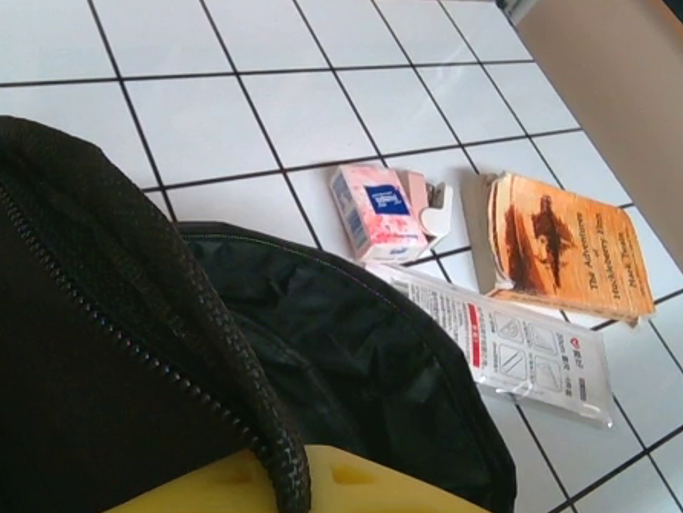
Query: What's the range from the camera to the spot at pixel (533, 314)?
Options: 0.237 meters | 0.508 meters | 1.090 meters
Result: 0.508 meters
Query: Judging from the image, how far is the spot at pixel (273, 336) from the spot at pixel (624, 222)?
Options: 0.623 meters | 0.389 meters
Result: 0.389 meters
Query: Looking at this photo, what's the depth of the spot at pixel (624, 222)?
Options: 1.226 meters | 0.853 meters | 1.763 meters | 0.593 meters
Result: 0.593 meters
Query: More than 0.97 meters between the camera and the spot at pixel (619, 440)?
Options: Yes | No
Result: No
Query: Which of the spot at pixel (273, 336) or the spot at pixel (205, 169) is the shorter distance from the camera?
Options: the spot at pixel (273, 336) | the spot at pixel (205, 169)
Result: the spot at pixel (273, 336)
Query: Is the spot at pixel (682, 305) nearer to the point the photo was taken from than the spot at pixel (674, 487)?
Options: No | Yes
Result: No
